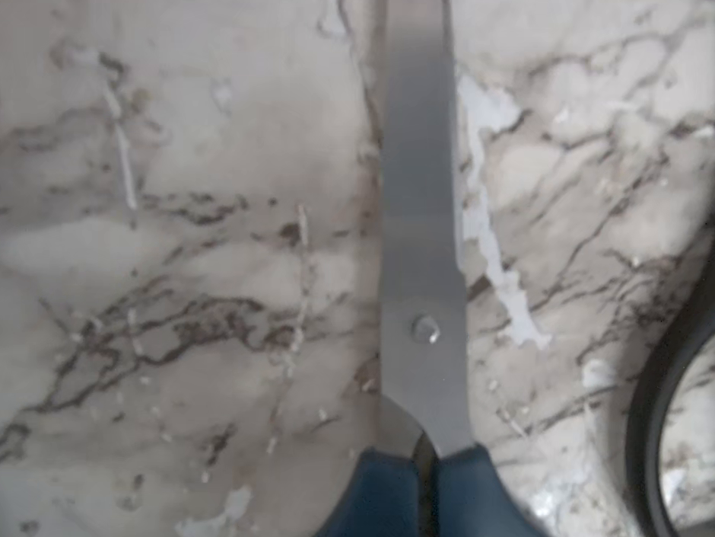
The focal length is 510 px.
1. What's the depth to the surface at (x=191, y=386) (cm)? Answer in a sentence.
From the viewpoint of this photo, the surface at (x=191, y=386) is 9.0 cm away.
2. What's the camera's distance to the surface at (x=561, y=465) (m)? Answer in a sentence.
The range from the camera to the surface at (x=561, y=465) is 0.091 m.
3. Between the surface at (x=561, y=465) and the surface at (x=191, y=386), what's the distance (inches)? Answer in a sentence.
The direct distance between the surface at (x=561, y=465) and the surface at (x=191, y=386) works out to 2.7 in.
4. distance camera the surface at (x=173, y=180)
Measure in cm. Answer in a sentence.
The range from the camera to the surface at (x=173, y=180) is 8.9 cm.
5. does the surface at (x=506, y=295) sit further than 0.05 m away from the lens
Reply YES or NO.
YES
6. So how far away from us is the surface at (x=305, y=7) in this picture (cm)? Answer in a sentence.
Measured from the camera, the surface at (x=305, y=7) is 8.9 cm away.
